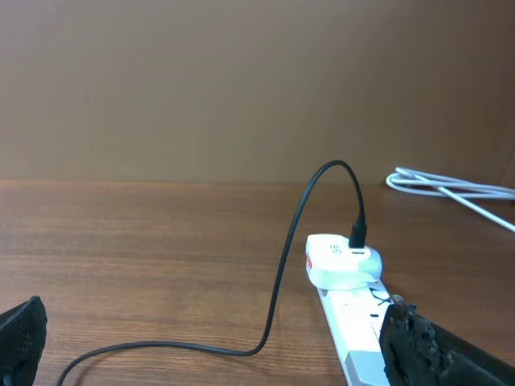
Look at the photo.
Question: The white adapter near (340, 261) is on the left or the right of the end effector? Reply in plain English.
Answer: Easy: right.

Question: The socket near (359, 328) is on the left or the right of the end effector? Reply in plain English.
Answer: Easy: right.

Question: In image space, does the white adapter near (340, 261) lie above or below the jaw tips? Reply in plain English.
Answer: The white adapter near (340, 261) appears above the jaw tips in the photo.

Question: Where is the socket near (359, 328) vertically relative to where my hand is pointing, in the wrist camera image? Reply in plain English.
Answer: It's 162 millimetres down.

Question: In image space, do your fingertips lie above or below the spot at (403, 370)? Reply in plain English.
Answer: The fingertips appear above the spot at (403, 370) in the picture.

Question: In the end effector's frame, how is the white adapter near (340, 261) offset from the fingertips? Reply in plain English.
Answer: It's 122 millimetres right, 131 millimetres down and 210 millimetres forward.

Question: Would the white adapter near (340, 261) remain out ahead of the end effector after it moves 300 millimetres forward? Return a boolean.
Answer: false

